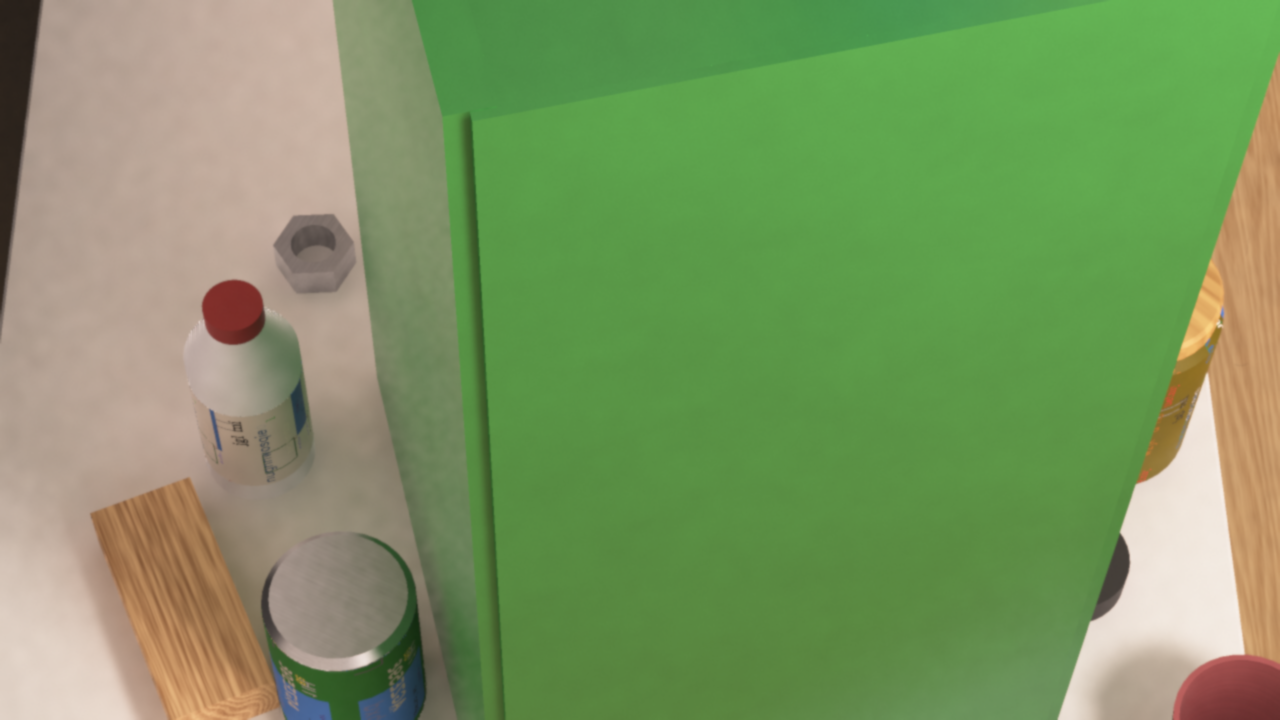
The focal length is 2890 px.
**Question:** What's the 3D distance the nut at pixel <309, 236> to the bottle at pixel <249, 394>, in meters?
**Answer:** approx. 0.18 m

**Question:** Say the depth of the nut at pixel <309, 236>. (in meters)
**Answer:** approx. 1.60 m

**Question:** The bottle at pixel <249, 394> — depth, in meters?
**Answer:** approx. 1.44 m

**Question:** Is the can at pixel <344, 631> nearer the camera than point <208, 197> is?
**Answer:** yes

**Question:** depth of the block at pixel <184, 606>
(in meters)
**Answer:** approx. 1.46 m

